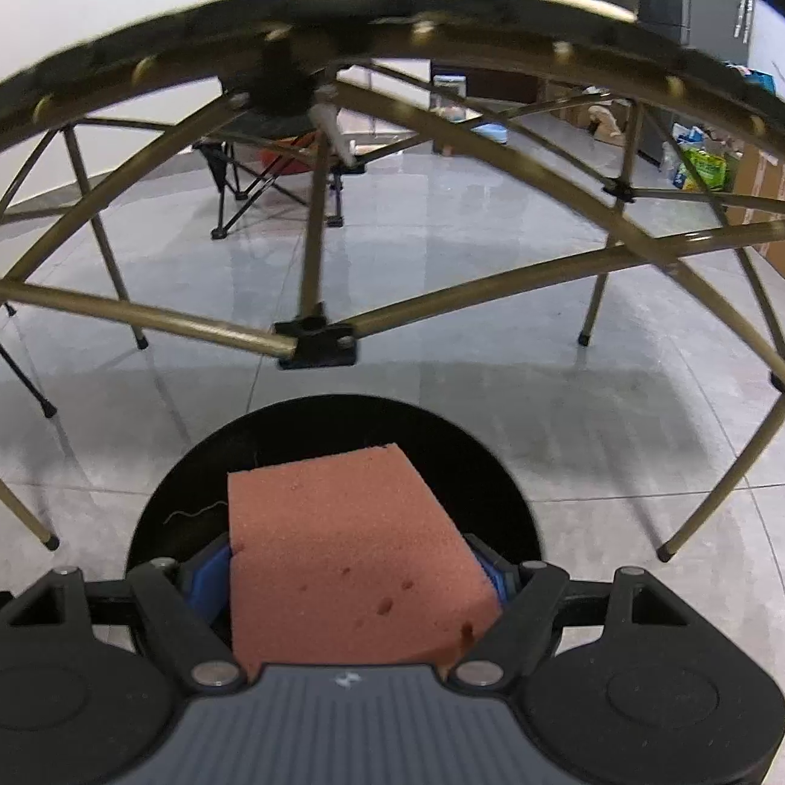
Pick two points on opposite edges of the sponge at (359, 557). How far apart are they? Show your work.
Real size ≈ 6.5 cm
Endpoints: (230, 563), (473, 553)
Apparent size = √((473 − 230)² + (563 − 553)²) = 243 px
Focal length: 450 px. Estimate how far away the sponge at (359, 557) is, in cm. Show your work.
Distance from the camera = focal length × real size / apparent size = 450 × 6.5 / 243 = 12.0 cm
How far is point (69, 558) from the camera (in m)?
0.507
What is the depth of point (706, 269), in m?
0.971
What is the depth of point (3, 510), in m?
0.556
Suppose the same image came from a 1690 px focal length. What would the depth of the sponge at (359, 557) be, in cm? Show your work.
Distance from the camera = focal length × real size / apparent size = 1690 × 6.5 / 243 = 45.2 cm
